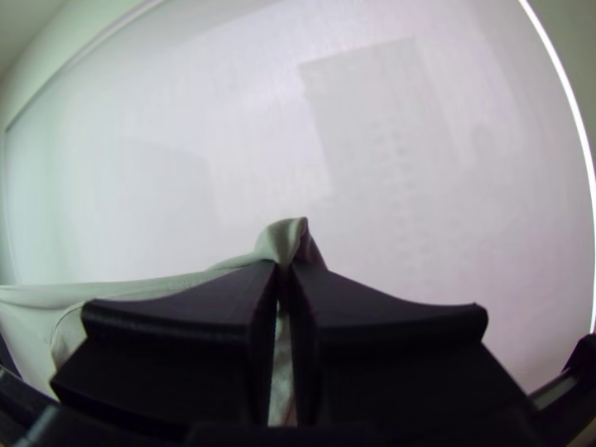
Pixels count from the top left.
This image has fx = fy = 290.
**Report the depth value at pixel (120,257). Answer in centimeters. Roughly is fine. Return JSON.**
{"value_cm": 56}

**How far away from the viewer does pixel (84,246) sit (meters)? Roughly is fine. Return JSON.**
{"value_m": 0.59}

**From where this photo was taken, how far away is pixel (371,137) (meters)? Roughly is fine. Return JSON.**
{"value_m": 0.45}

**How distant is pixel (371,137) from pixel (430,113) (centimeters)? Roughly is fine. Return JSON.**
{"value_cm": 12}

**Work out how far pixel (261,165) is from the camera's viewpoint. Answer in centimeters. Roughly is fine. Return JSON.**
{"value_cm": 49}

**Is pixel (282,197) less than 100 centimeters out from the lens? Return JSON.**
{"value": true}

